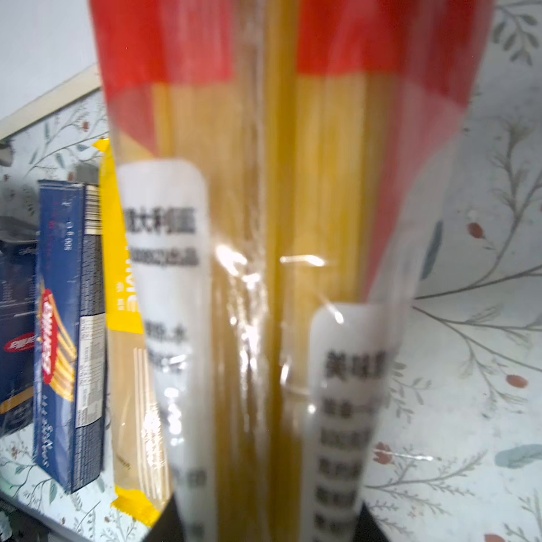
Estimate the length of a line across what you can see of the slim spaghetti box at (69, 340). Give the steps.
Physical size ≈ 26.4 cm
Edge pixels: (67, 492), (72, 183)
Size in pixels = √((72 − 67)² + (492 − 183)²) = 309 px
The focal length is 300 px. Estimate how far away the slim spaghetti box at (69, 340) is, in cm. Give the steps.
Depth = focal length × physical size / size in pixels = 300 × 26.4 / 309 = 25.6 cm
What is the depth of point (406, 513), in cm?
17.3
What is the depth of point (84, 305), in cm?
27.0
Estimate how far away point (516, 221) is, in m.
0.145
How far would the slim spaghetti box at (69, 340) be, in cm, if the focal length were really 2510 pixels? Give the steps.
Depth = focal length × physical size / size in pixels = 2510 × 26.4 / 309 = 214.4 cm
